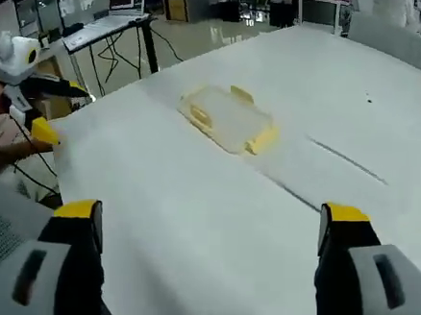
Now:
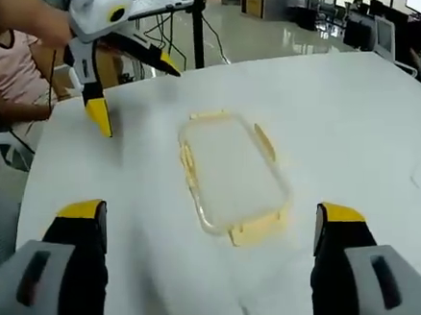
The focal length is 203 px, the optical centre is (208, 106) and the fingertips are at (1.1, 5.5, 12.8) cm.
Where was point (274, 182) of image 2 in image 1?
[258, 116]
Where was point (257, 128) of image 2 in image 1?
[232, 88]
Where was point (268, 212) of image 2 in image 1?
[263, 129]
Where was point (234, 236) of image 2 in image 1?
[251, 148]
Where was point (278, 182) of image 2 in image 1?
[260, 114]
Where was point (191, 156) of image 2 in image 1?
[202, 111]
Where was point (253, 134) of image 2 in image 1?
[229, 94]
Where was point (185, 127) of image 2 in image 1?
[183, 103]
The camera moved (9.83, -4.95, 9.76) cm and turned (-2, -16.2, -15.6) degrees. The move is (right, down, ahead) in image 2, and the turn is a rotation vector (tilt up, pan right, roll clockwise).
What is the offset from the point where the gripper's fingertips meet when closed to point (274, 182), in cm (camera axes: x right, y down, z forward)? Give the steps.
Same point in image 1: (258, 116)
Lens distortion: too large to triangulate
Depth ~ 22.3 cm
Right of the camera ~ 7.9 cm
Down from the camera ~ 9.3 cm
From the fingertips = (right, down, depth) - fingertips = (7.9, 9.3, 22.3) - (1.1, 5.5, 12.8) = (6.8, 3.8, 9.5) cm
Between the fingers? no
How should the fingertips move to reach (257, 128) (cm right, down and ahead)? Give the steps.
Same point in image 1: (232, 88)
Lens distortion: small
With the camera's turn undone = (232, 88) rotated by (2, 16.2, 15.6) degrees = (299, 95)
Shift in x = 299 - 257 = 42 px
Pixels from centre = 299 - 208 = 91 px
Depth = (focal length * move right - pixels from centre * move ahead) / shift = (203 * 9.83 - 91 * 9.76) / 42 = (1995.49 - 888.16) / 42 = 1107.33 / 42 = 26.4 cm
Right of the camera = (x - centre x) * depth / focal length = (257 - 208) * 26.4 / 203 = 6.4 cm
Down from the camera = (y - centre y) * depth / focal length = (128 - 106) * 26.4 / 203 = 2.9 cm
From the fingertips = (right, down, depth) - fingertips = (6.4, 2.9, 26.4) - (1.1, 5.5, 12.8) = (5.3, -2.6, 13.6) cm
Between the fingers? no
